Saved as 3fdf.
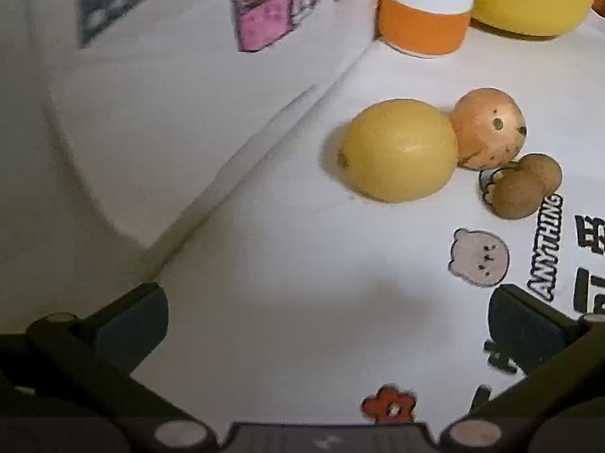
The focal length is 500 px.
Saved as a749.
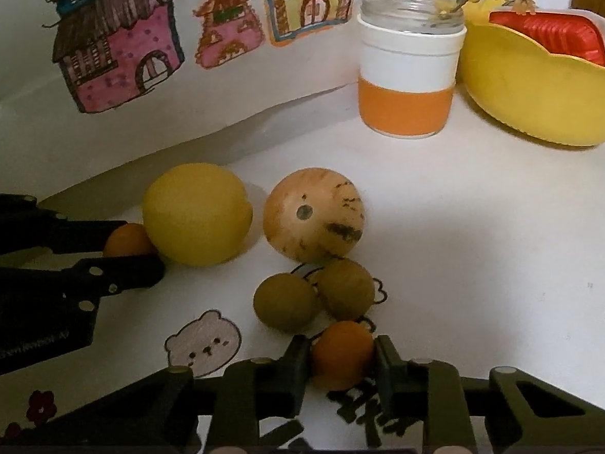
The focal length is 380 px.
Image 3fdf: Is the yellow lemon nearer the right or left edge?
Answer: Right
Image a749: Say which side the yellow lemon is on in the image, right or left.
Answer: Left
